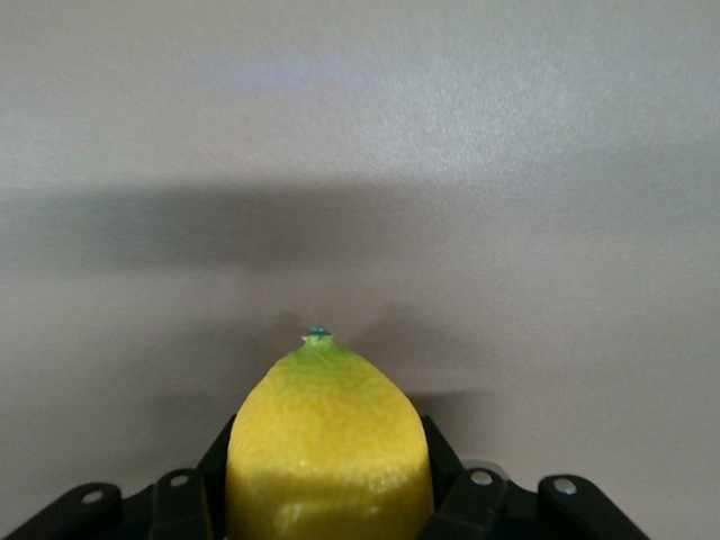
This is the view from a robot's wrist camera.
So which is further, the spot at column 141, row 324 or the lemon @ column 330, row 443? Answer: The spot at column 141, row 324
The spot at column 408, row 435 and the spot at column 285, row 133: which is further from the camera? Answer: The spot at column 285, row 133
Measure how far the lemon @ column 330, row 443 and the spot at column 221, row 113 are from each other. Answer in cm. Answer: 10.8cm
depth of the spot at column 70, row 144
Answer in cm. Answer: 14.4cm
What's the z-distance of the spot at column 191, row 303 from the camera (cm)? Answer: 15.6cm
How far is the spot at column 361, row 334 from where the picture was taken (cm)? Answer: 15.9cm
